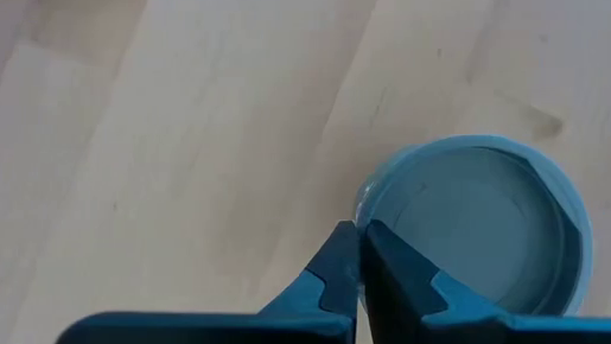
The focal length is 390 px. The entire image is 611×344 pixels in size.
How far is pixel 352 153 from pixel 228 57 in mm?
67

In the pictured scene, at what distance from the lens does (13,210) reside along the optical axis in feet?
0.563

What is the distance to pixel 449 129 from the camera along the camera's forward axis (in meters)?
0.160

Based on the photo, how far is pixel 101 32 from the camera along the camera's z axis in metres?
0.170

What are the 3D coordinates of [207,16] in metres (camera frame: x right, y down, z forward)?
(-0.042, -0.067, 0.167)

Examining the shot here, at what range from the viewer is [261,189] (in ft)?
0.540

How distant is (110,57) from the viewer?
0.555 feet

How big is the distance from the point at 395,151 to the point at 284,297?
110 mm

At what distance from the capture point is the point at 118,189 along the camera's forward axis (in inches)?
6.64

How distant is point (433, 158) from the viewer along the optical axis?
0.450ft

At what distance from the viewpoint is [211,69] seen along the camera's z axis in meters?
0.166

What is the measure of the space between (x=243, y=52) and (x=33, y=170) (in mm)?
105

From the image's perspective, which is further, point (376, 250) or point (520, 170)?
point (520, 170)

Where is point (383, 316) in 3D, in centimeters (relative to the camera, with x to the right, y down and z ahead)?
(1.6, 3.0, 7.9)

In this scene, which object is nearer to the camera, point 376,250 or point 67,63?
point 376,250

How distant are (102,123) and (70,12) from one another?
2.01 inches

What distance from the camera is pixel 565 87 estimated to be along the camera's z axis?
15.6 cm

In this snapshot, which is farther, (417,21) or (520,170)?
(417,21)

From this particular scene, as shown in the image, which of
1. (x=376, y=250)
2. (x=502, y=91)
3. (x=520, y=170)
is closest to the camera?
(x=376, y=250)

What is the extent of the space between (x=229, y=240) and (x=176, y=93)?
2.65 inches

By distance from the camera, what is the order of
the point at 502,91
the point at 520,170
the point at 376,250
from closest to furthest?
the point at 376,250 < the point at 520,170 < the point at 502,91

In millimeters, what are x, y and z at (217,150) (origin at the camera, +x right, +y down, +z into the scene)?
(-37, -9, 166)

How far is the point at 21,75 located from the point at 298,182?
13.0cm
